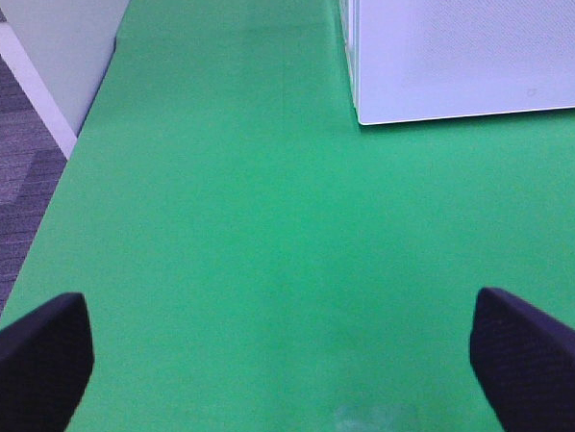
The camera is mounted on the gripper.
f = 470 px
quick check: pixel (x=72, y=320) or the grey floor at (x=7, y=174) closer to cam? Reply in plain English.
Weighing pixel (x=72, y=320) against the grey floor at (x=7, y=174) for camera distance, the nearer is pixel (x=72, y=320).
